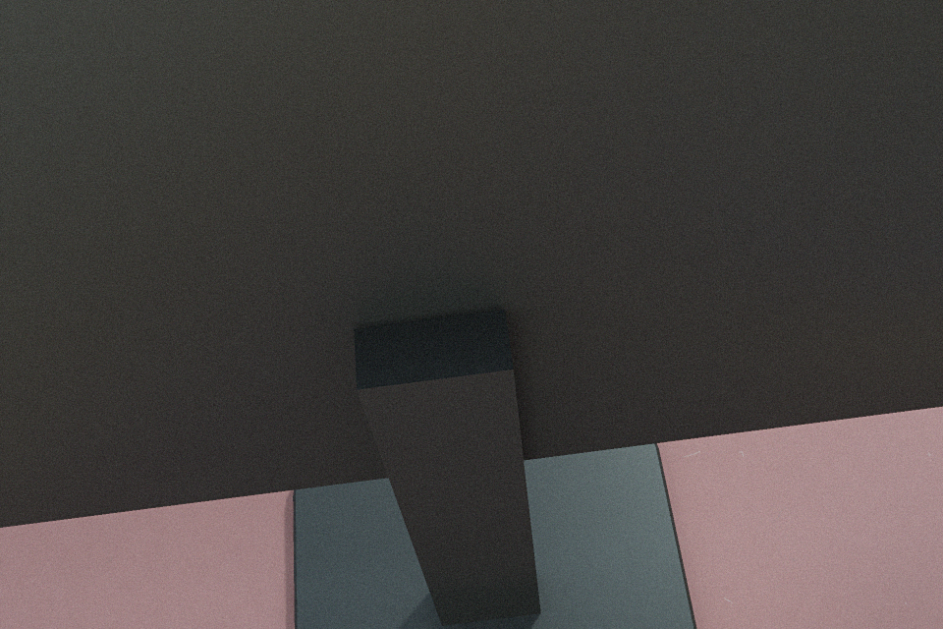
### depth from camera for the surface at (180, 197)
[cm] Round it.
around 34 cm

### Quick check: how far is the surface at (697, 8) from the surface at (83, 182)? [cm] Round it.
around 18 cm

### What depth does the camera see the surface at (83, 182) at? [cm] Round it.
around 33 cm

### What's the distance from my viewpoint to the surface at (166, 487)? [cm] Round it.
around 50 cm

